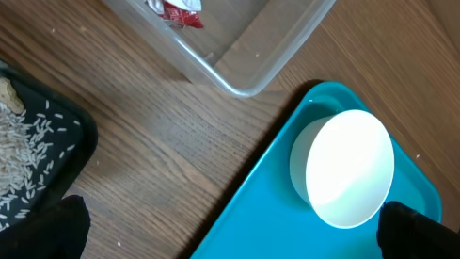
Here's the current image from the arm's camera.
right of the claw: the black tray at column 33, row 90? No
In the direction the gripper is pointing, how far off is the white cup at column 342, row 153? Roughly 21 cm
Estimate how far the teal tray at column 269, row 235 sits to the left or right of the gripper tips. 4 cm to the right
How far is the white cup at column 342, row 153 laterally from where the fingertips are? 12 cm to the right
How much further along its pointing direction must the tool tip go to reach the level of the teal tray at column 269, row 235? Roughly 16 cm
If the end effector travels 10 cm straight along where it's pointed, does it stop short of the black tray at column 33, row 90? Yes
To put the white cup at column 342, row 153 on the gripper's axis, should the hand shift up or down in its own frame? Down
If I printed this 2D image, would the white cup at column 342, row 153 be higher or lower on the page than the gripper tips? Higher
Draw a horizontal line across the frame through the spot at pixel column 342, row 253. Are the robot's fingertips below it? No
